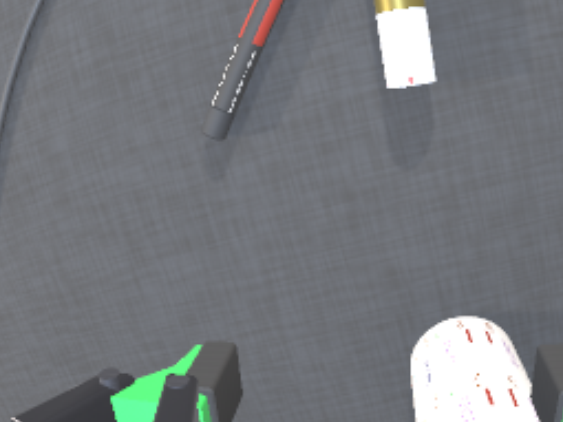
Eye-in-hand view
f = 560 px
In camera coordinates, the battery at (400,3) has a depth of 8 inches.
The range from the camera to the marker at (270,5) is 9 inches.
Looking through the camera, point (292,343) is about 11 inches away.
The depth of point (513,228) is 10 inches.
The range from the camera to point (73,197) is 11 inches.
From the viewpoint of this photo, point (164,239) is 11 inches away.
The distance between the lens and point (168,206) is 11 inches.
